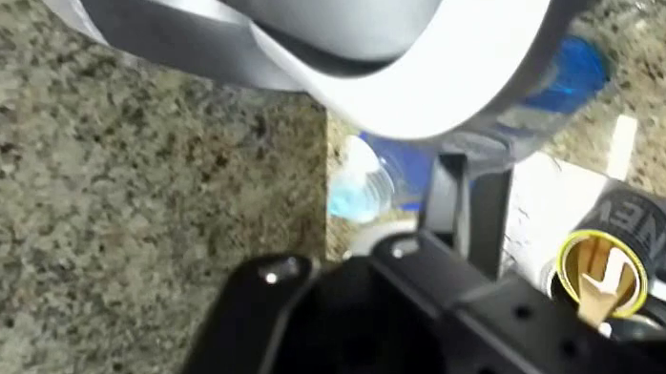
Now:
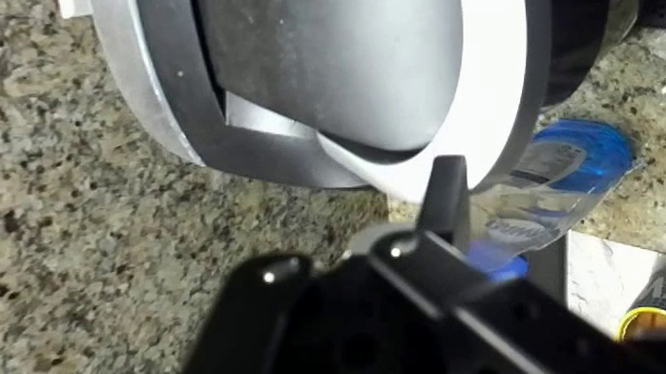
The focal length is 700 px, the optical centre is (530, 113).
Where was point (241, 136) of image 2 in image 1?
[154, 13]
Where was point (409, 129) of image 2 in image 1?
[375, 33]
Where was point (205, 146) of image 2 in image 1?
[108, 19]
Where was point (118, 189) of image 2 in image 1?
[4, 55]
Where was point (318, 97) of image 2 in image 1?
out of view
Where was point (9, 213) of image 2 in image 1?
out of view
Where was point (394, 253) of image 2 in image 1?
on the gripper
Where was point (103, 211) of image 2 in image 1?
out of view
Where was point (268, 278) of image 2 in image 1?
on the gripper
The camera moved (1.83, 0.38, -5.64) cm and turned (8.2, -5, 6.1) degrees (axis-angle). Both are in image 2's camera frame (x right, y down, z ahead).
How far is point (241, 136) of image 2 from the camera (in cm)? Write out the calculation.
Match in image 1: (154, 13)
Lens distortion: small
Corrected for the turn = (154, 13) rotated by (-8.2, 5, -6.1) degrees = (229, 151)
Disparity in y = 151 − 136 = 15 px
Pixels from centre = 151 − 113 = 38 px
Depth = (focal length × move down − pixels from centre × move ahead) ÷ disparity = (700 × 0.38 − 38 × (-5.64)) ÷ 15 = (266 − (-214.32)) ÷ 15 = 480.32 ÷ 15 = 32.0 cm
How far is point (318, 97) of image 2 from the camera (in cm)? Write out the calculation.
Match in image 1: out of view, so can't triangulate
Estimated depth ≈ 26.4 cm
